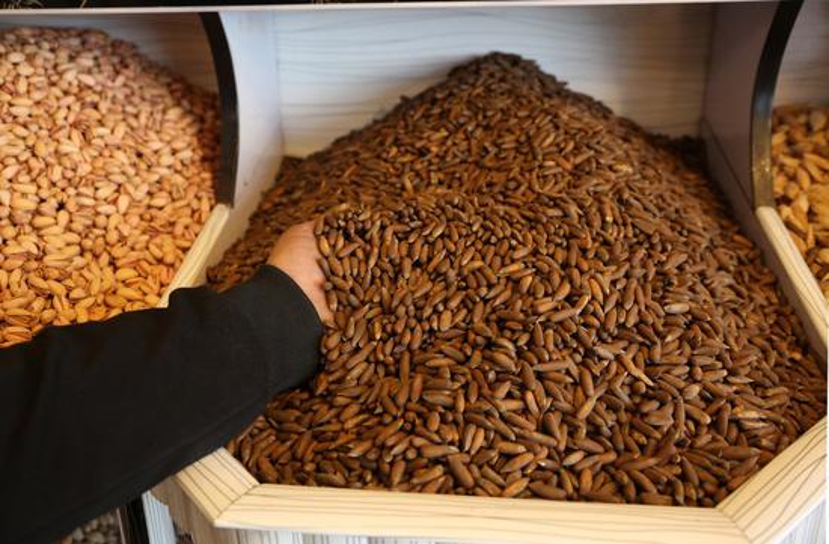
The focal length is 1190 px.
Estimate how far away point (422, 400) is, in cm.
100.8
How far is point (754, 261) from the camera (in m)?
1.223
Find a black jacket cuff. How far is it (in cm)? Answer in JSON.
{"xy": [281, 326], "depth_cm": 103.3}
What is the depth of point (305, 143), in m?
1.491
